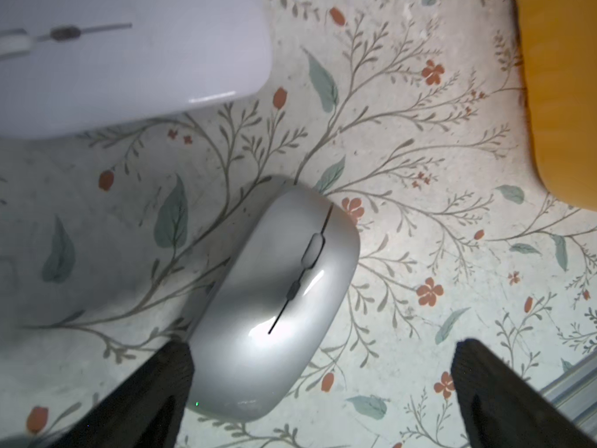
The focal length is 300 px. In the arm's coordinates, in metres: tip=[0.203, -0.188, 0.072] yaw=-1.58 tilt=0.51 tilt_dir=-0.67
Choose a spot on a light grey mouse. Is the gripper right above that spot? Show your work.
Light grey mouse: at (255, 336)
Going straight down, the gripper lands at: (291, 301)
Error right in the picture ≈ -0.016 m
Error up in the picture ≈ -0.013 m
Picture right, in the arm's axes = (cos(yaw), sin(yaw)) = (cos(-1.58), sin(-1.58)) = (-0.009, -1.000)
Picture up, in the arm's axes = (-sin(yaw), cos(yaw)) = (1.000, -0.009)
Move = error right × picture right + error up × picture up = -0.016 × (-0.009, -1.000) + (-0.013) × (1.000, -0.009) = (-0.013, 0.016) m
New position = tip + move = (0.203, -0.188) + (-0.013, 0.016) = (0.190, -0.172) m
Length of the move = √((-0.013)² + 0.016²) = 0.021 m
Lined up (within 0.02 m)? 0.021 ≥ 0.02, so no
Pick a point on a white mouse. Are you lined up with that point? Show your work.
White mouse: at (85, 35)
Going straight down, the gripper lands at: (291, 301)
Error right in the picture ≈ -0.070 m
Error up in the picture ≈ 0.097 m
Picture right, in the arm's axes = (cos(yaw), sin(yaw)) = (cos(-1.58), sin(-1.58)) = (-0.009, -1.000)
Picture up, in the arm's axes = (-sin(yaw), cos(yaw)) = (1.000, -0.009)
Move = error right × picture right + error up × picture up = -0.070 × (-0.009, -1.000) + 0.097 × (1.000, -0.009) = (0.098, 0.069) m
New position = tip + move = (0.203, -0.188) + (0.098, 0.069) = (0.301, -0.119) m
Length of the move = √(0.098² + 0.069²) = 0.120 m
Lined up (within 0.02 m)? 0.120 ≥ 0.02, so no
